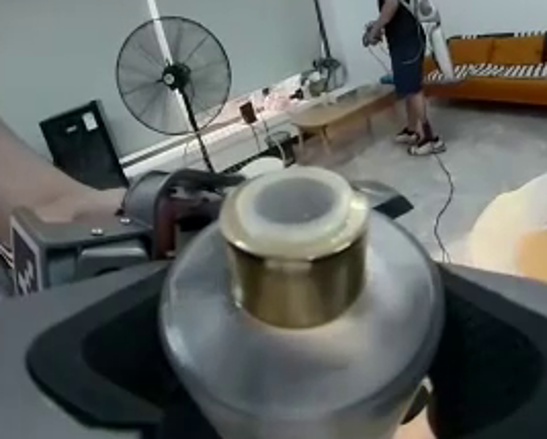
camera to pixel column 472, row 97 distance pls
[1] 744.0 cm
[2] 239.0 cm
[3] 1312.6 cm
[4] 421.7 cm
[2] 239.0 cm
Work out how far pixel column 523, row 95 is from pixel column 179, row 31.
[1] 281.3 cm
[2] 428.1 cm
[1] 281.3 cm
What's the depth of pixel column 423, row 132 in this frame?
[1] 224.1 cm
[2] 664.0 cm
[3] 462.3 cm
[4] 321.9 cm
[1] 224.1 cm
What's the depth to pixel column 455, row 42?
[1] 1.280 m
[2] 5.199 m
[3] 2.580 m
[3] 2.580 m
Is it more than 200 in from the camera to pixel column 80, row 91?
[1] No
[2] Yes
[1] No
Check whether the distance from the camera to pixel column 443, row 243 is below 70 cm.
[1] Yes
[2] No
[2] No
